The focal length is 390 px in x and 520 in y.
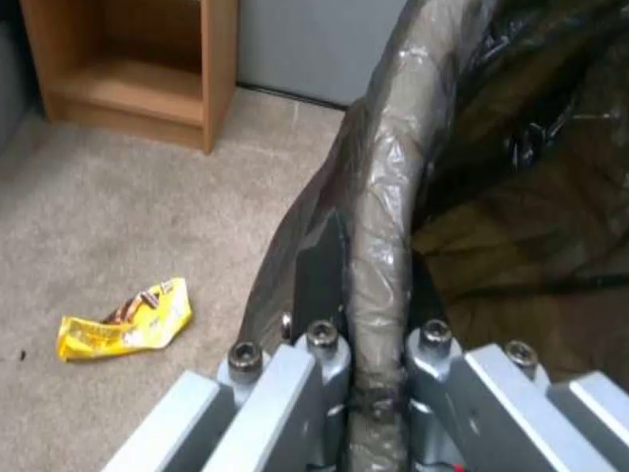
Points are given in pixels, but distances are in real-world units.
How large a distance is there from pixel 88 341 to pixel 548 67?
23.33 inches

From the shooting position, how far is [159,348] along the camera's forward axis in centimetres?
59.5

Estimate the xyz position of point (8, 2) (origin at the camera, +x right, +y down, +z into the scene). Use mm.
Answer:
(-592, -339, 751)

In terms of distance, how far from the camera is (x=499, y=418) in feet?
0.243

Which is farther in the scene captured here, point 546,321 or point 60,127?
point 60,127

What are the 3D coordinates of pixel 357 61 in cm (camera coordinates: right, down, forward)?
(12.0, -36.7, 108.9)

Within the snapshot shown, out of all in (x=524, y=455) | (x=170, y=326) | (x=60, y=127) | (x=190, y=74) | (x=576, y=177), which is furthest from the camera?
(x=190, y=74)

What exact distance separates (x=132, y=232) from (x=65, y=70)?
0.406 meters

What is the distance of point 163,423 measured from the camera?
0.074m

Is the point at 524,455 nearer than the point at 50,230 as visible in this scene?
Yes

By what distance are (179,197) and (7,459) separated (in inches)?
17.35

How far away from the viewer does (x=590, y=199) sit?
0.210m

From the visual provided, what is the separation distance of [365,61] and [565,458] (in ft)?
3.620

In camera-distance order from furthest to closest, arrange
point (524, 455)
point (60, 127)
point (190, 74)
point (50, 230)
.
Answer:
point (190, 74)
point (60, 127)
point (50, 230)
point (524, 455)

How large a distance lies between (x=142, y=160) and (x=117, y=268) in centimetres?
25.7

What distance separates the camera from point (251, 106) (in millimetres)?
1082

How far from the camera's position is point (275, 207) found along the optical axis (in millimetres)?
840

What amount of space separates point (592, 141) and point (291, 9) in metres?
0.959

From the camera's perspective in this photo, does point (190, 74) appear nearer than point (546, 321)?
No

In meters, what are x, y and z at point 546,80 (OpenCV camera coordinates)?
(0.113, -0.057, 0.188)

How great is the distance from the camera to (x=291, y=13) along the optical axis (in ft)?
3.419

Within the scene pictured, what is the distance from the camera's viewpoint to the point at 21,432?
1.614 ft

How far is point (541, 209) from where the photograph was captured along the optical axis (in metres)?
0.222
